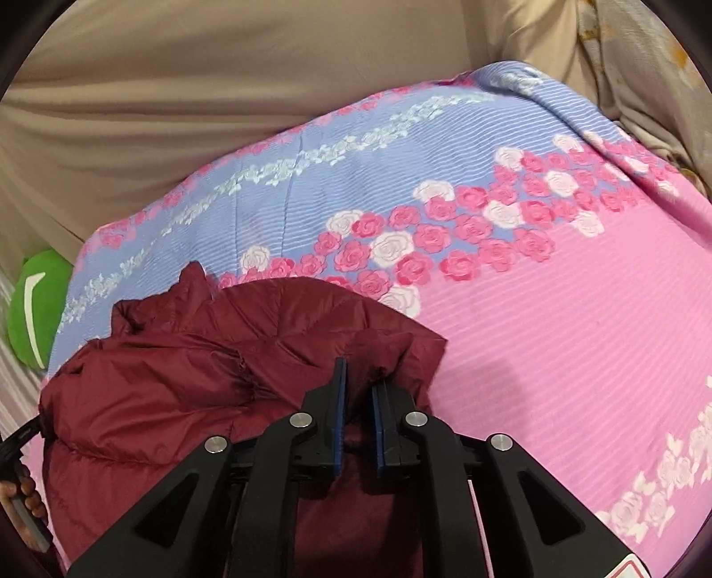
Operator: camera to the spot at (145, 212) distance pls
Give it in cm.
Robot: Approximately 44.5 cm.
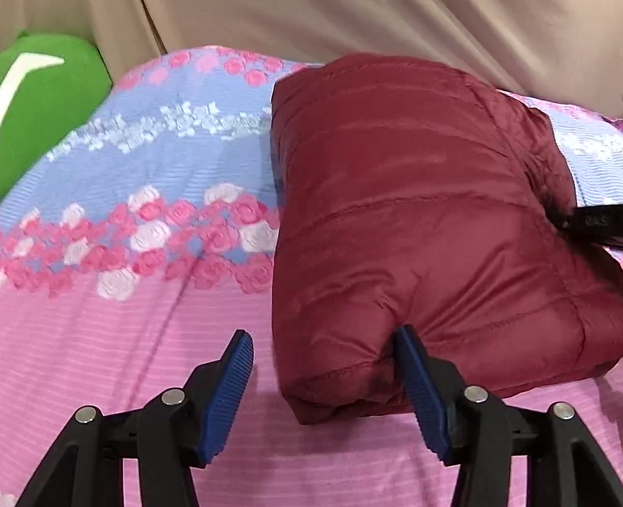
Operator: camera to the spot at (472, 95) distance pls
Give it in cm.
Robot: Approximately 21.4 cm.
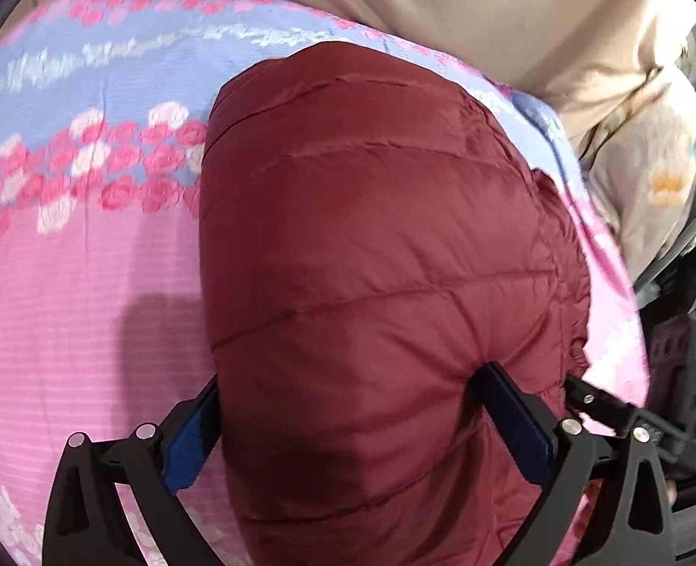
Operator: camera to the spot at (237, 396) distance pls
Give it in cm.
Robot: Approximately 8.7 cm.
